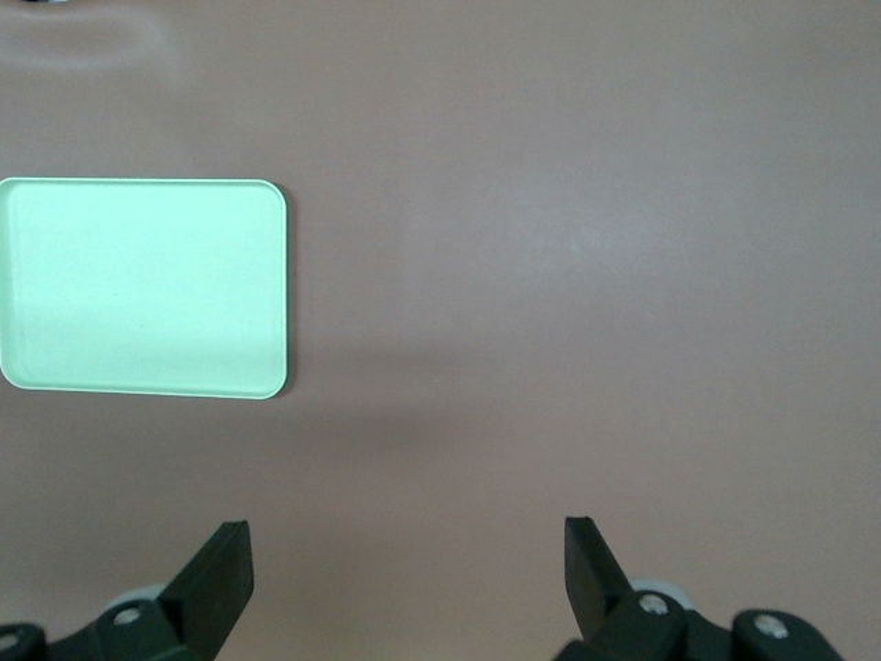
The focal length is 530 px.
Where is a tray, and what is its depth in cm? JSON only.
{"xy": [142, 285], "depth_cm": 65.9}
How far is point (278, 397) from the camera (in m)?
0.664
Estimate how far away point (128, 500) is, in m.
0.696
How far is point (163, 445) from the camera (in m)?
0.684
